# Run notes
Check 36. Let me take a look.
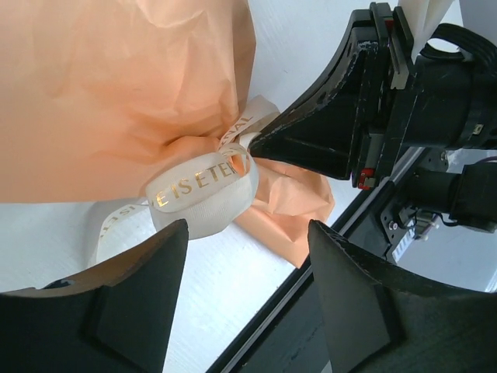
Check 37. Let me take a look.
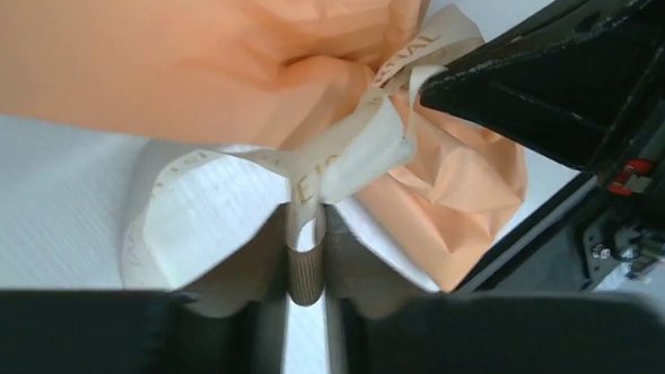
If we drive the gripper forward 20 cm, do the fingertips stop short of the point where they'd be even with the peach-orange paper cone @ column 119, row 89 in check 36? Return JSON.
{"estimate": false}
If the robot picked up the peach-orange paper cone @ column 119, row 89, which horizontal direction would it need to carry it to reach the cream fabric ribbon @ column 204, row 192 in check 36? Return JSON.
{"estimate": "right"}
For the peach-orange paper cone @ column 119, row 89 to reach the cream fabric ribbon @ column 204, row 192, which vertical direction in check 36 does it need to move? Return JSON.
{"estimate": "down"}
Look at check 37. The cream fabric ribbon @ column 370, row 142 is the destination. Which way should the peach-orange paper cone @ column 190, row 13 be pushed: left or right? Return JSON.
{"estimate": "right"}
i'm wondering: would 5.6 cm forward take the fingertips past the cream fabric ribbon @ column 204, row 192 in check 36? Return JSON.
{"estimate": true}
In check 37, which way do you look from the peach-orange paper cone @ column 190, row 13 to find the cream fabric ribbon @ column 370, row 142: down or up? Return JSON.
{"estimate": "down"}
